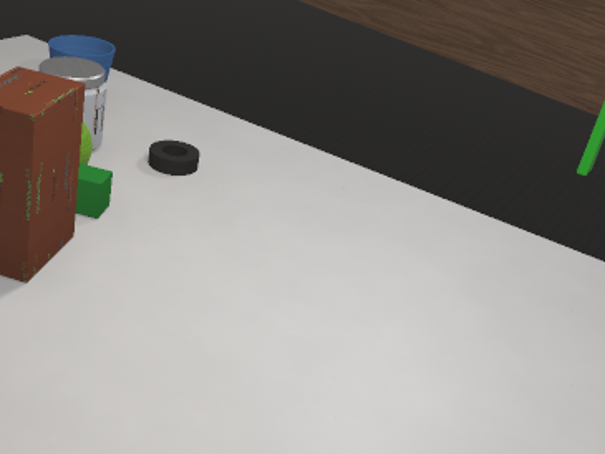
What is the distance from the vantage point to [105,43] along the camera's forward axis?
110.6cm

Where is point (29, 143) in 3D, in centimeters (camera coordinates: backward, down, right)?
(-64.3, -6.9, -22.5)

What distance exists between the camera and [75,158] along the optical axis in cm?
74.1

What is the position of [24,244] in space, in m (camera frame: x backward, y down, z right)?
(-0.688, 0.016, -0.245)

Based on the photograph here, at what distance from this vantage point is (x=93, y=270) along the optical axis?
74.7cm

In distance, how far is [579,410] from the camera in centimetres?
72.0

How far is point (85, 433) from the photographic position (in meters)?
0.566

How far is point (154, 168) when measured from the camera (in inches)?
37.82

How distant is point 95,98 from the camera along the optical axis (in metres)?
0.930

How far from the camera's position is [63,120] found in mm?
691

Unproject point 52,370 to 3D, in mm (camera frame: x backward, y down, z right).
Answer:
(-615, 112, -196)

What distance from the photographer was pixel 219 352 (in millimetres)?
682
